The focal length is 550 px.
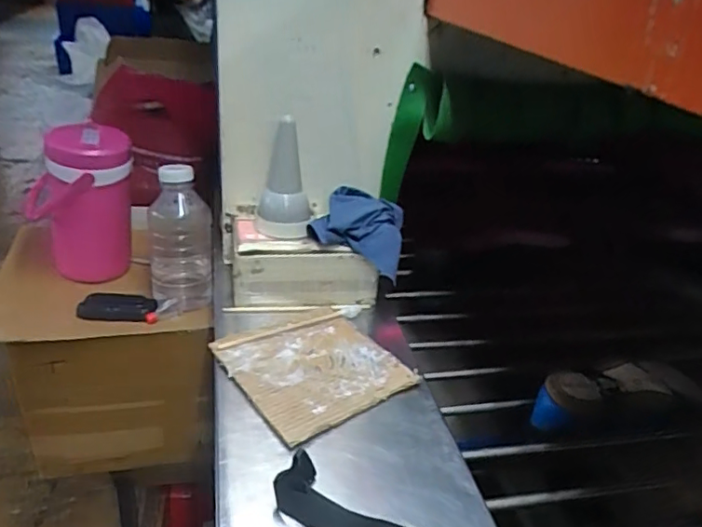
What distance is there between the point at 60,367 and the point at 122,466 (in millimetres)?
232

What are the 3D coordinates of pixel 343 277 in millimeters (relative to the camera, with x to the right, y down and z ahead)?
(-11, 19, 740)

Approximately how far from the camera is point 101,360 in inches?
32.49

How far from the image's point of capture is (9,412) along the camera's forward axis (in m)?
1.587

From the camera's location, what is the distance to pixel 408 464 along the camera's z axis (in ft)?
1.758

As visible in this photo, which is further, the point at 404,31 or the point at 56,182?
the point at 56,182

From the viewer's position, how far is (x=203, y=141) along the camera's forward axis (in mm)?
1039

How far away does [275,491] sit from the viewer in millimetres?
483

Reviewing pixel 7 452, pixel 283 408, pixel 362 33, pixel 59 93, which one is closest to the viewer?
pixel 283 408

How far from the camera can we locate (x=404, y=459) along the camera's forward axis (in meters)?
0.540

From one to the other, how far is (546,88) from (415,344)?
404 mm

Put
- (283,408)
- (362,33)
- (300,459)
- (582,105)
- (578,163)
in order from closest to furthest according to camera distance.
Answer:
(300,459) < (283,408) < (362,33) < (582,105) < (578,163)

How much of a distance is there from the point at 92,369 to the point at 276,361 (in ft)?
1.189

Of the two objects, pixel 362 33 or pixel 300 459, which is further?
pixel 362 33

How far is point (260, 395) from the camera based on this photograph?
591 mm

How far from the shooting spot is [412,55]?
83.5cm

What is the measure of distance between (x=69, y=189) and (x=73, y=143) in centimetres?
7.6

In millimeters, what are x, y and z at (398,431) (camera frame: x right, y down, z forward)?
(48, 173, 569)

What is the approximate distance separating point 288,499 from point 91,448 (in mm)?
588

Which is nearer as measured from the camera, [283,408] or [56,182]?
[283,408]

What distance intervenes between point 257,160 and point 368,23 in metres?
0.246

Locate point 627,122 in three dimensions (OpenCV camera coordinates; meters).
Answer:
(0.424, -0.216, 0.847)

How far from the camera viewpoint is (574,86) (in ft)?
2.549
